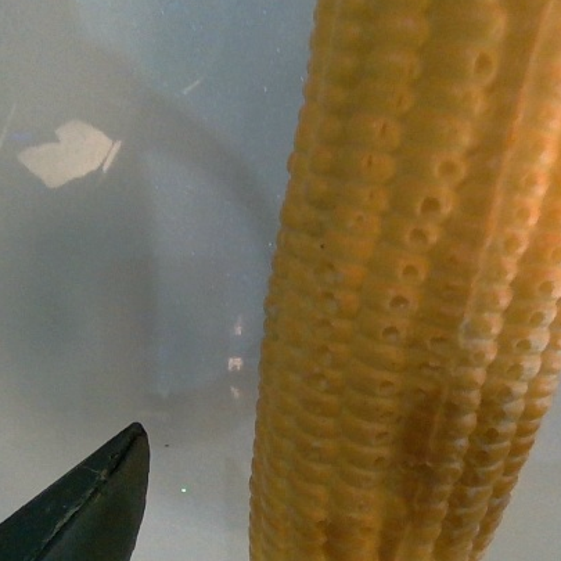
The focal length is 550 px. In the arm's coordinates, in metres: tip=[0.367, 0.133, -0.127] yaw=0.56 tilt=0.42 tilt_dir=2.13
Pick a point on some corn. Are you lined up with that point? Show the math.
Corn: pixel (473, 119)
Going straight down, the gripper lands at: (373, 447)
Error right in the image ≈ 0.009 m
Error up in the image ≈ 0.050 m
Image right, in the arm's axes = (cos(yaw), sin(yaw)) = (cos(0.56), sin(0.56)) = (0.847, 0.531)
Image up, in the arm's axes = (-sin(yaw), cos(yaw)) = (-0.531, 0.847)
Move = error right × image right + error up × image up = 0.009 × (0.847, 0.531) + 0.050 × (-0.531, 0.847) = (-0.019, 0.047) m
Target = tip + move = (0.367, 0.133) + (-0.019, 0.047) = (0.348, 0.180) m
Distance to move = √((-0.019)² + 0.047²) = 0.051 m
Lined up (within 0.02 m)? 0.051 ≥ 0.02, so no
